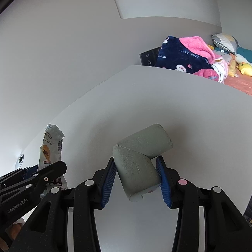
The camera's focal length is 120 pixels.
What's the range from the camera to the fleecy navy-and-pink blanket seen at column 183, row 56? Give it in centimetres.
About 38.4 centimetres.
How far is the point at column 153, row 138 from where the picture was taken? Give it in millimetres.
The point at column 153, row 138 sits about 112 millimetres away.
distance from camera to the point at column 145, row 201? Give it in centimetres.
Its depth is about 12.5 centimetres.
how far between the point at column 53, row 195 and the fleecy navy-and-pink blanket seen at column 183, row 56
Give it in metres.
I'd say 0.541 metres.
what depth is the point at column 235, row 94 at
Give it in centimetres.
Looks like 19.0 centimetres.
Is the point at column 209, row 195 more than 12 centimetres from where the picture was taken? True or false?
False.
